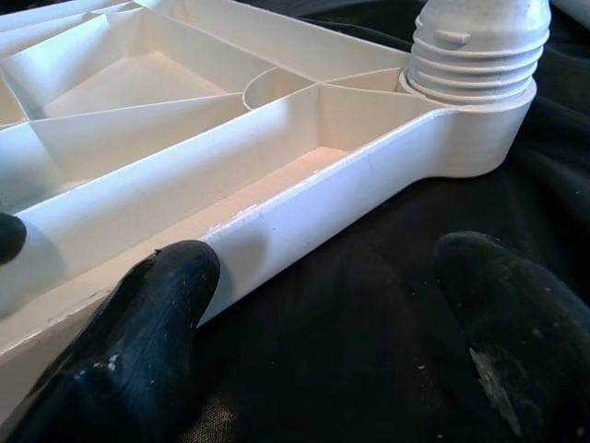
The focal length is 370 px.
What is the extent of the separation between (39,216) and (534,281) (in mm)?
140

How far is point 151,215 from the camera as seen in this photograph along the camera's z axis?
0.15 m

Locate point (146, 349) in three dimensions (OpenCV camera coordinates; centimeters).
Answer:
(-2.5, 2.2, 6.2)

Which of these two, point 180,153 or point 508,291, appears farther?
point 180,153

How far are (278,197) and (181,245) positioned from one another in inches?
1.32

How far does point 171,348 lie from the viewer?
0.07 m

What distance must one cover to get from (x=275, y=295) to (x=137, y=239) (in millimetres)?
63

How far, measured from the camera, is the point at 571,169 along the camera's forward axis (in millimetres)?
149

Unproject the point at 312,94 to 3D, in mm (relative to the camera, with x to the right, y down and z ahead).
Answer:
(9, -57, 173)

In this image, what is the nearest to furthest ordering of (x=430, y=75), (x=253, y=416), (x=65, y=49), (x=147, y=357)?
(x=147, y=357)
(x=253, y=416)
(x=430, y=75)
(x=65, y=49)

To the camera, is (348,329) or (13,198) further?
(13,198)

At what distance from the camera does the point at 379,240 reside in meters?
0.14

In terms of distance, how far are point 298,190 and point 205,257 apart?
0.122 feet

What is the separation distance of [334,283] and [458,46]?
96 millimetres

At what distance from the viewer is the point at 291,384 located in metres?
0.11

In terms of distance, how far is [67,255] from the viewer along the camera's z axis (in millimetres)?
134

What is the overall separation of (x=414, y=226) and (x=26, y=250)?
0.458 ft

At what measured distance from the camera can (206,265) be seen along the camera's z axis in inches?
3.35

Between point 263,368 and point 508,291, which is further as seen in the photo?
point 263,368

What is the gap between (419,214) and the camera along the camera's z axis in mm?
151

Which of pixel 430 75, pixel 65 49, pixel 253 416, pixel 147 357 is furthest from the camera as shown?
pixel 65 49

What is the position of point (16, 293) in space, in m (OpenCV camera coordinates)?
(-0.097, 0.026, 0.128)

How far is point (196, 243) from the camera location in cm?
8.9
